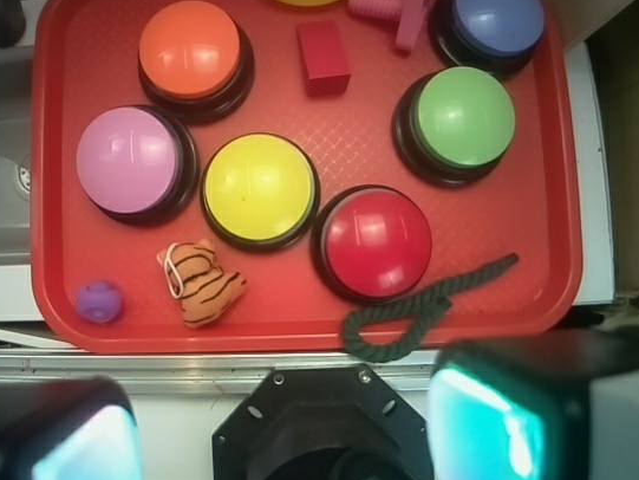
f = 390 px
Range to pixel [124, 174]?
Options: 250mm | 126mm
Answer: 250mm
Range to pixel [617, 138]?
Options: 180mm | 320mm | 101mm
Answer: 320mm
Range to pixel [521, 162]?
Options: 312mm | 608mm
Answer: 312mm
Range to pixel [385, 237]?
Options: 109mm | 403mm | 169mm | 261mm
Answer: 261mm
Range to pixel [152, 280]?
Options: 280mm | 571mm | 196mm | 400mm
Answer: 280mm
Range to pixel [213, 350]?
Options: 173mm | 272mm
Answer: 272mm
